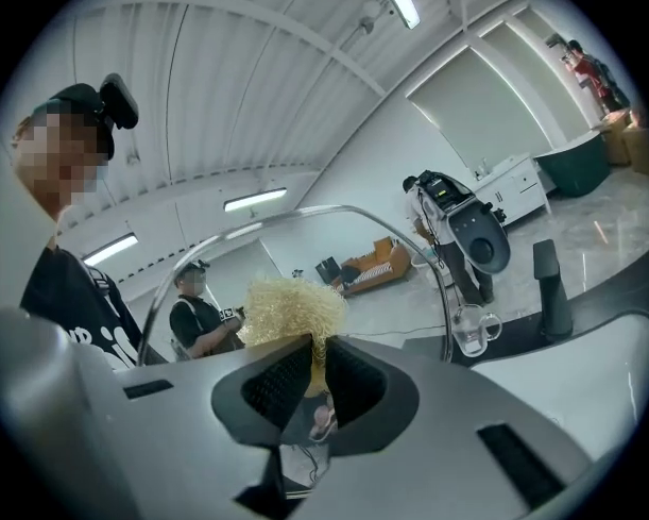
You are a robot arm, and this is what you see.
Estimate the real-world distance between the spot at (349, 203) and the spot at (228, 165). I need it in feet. 7.6 ft.
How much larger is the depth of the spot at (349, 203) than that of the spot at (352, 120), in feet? 3.1 ft.
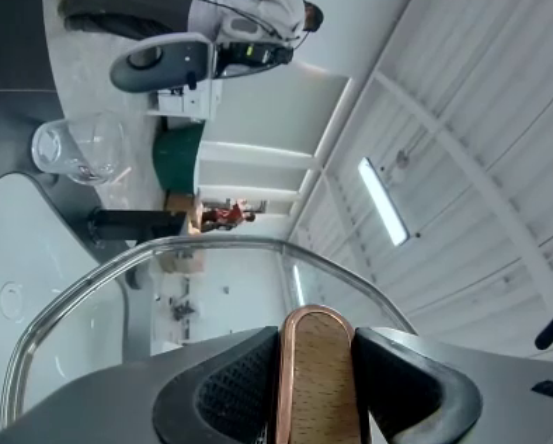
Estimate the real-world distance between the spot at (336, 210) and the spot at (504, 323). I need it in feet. 8.7 ft.
